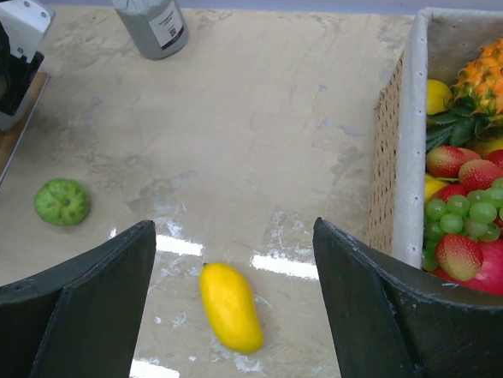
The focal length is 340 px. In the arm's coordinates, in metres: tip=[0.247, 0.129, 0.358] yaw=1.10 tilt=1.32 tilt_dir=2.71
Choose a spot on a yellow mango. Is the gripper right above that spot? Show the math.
Yellow mango: pixel (226, 292)
Where the gripper would land: (273, 305)
Offset right in the image ~ -0.055 m
Offset up in the image ~ 0.011 m
Image right, in the arm's axes = (cos(yaw), sin(yaw)) = (cos(1.10), sin(1.10)) = (0.454, 0.891)
Image up, in the arm's axes = (-sin(yaw), cos(yaw)) = (-0.891, 0.454)
Move = offset right * image right + offset up * image up = -0.055 * (0.454, 0.891) + 0.011 * (-0.891, 0.454) = (-0.035, -0.044) m
Target = tip + move = (0.247, 0.129) + (-0.035, -0.044) = (0.212, 0.085) m
Distance to move = sqrt((-0.035)**2 + (-0.044)**2) = 0.056 m
Lined up (within 0.02 m)? 0.056 >= 0.02, so no
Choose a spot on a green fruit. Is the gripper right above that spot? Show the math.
Green fruit: pixel (62, 201)
Where the gripper would land: (273, 305)
Offset right in the image ~ -0.301 m
Offset up in the image ~ 0.141 m
Image right, in the arm's axes = (cos(yaw), sin(yaw)) = (cos(1.10), sin(1.10)) = (0.454, 0.891)
Image up, in the arm's axes = (-sin(yaw), cos(yaw)) = (-0.891, 0.454)
Move = offset right * image right + offset up * image up = -0.301 * (0.454, 0.891) + 0.141 * (-0.891, 0.454) = (-0.262, -0.204) m
Target = tip + move = (0.247, 0.129) + (-0.262, -0.204) = (-0.015, -0.075) m
Distance to move = sqrt((-0.262)**2 + (-0.204)**2) = 0.332 m
Lined up (within 0.02 m)? 0.332 >= 0.02, so no
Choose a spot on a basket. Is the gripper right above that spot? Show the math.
Basket: pixel (446, 39)
Where the gripper would land: (273, 305)
Offset right in the image ~ 0.231 m
Offset up in the image ~ 0.286 m
Image right, in the arm's axes = (cos(yaw), sin(yaw)) = (cos(1.10), sin(1.10)) = (0.454, 0.891)
Image up, in the arm's axes = (-sin(yaw), cos(yaw)) = (-0.891, 0.454)
Move = offset right * image right + offset up * image up = 0.231 * (0.454, 0.891) + 0.286 * (-0.891, 0.454) = (-0.150, 0.336) m
Target = tip + move = (0.247, 0.129) + (-0.150, 0.336) = (0.097, 0.465) m
Distance to move = sqrt((-0.150)**2 + 0.336**2) = 0.368 m
Lined up (within 0.02 m)? 0.368 >= 0.02, so no
